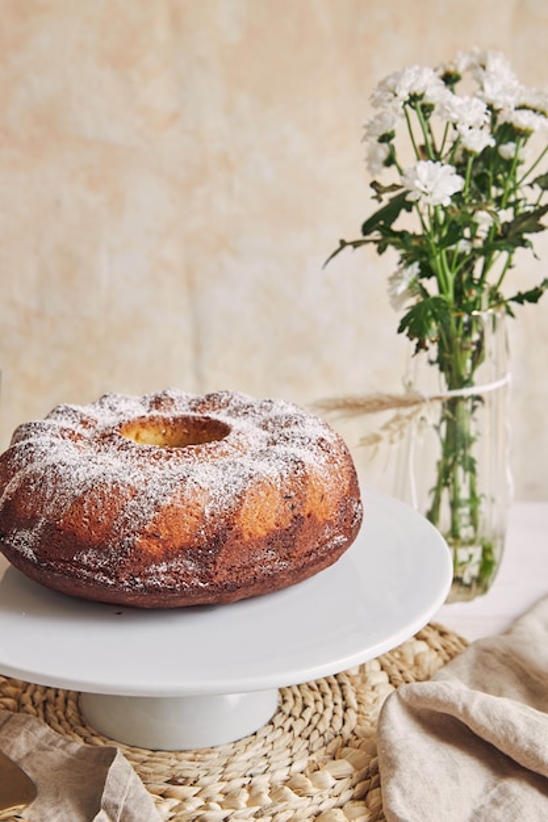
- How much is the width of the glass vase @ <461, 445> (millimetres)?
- 80 millimetres
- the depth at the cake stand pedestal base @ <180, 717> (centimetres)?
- 99.2 centimetres
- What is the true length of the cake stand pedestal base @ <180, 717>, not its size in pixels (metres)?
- 0.116 metres
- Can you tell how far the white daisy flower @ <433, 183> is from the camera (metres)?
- 1.088 metres
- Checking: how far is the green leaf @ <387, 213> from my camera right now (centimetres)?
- 113.4 centimetres
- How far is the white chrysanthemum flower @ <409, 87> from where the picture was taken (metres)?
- 1.104 metres
